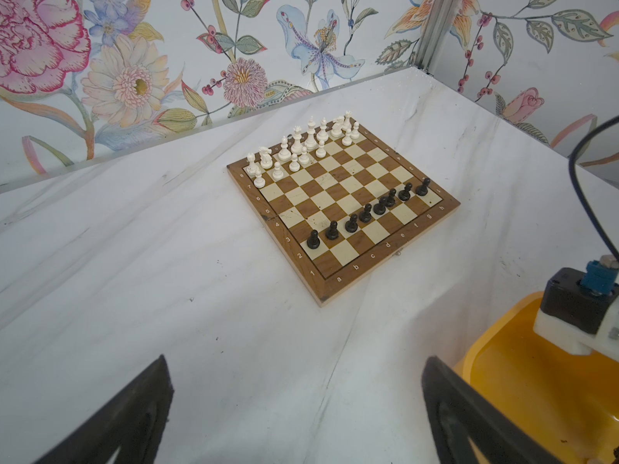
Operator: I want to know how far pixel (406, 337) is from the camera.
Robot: 27.8 centimeters
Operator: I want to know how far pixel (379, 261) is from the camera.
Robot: 30.8 centimeters
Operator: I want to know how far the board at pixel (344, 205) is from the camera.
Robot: 35.2 centimeters
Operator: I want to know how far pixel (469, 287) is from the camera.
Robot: 31.4 centimeters
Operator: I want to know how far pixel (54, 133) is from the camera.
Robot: 38.2 centimeters
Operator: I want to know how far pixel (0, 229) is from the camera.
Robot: 32.1 centimeters
